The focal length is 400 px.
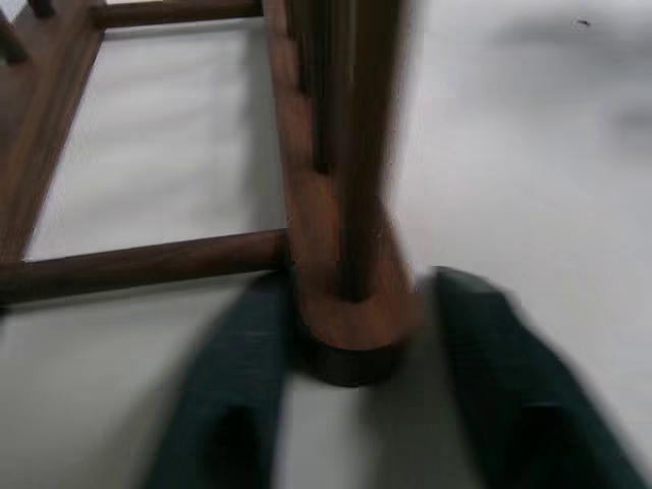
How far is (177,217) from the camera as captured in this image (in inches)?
4.76

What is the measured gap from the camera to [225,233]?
115 mm

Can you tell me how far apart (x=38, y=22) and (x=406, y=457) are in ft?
0.762

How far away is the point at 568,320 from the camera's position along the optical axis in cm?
9.6

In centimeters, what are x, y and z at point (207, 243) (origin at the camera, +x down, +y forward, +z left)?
(-0.1, 10.3, 3.1)

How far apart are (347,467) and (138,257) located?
0.228 ft

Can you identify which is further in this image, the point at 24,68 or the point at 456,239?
the point at 24,68

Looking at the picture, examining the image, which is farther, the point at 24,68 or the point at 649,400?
the point at 24,68

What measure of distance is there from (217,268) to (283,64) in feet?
0.294

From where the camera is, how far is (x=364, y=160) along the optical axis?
6.2cm

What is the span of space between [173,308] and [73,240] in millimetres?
43

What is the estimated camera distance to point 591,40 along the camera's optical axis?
0.611 ft

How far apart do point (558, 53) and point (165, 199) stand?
18.0 cm

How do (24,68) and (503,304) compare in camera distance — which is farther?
(24,68)

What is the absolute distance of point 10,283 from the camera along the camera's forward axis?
10.0cm

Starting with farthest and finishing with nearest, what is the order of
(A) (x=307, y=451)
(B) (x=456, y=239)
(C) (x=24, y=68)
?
(C) (x=24, y=68)
(B) (x=456, y=239)
(A) (x=307, y=451)

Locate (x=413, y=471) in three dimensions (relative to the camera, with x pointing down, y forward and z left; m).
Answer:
(0.044, 0.078, -0.017)

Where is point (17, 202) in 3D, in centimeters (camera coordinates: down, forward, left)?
(-1.3, 12.1, 9.4)

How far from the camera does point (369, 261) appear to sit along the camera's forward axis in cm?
7.9

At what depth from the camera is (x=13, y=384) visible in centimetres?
8.8

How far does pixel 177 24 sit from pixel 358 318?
199 mm

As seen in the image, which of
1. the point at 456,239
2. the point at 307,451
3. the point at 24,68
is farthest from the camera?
the point at 24,68

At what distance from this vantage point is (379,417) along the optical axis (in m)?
0.084
